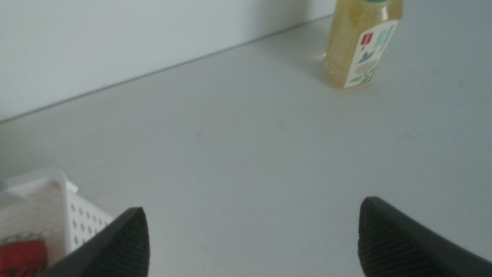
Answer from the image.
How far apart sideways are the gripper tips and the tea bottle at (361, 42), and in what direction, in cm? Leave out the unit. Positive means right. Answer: 12.0
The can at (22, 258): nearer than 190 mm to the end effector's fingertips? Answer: no
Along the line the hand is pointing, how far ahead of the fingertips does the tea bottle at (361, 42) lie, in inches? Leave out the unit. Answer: 11.2
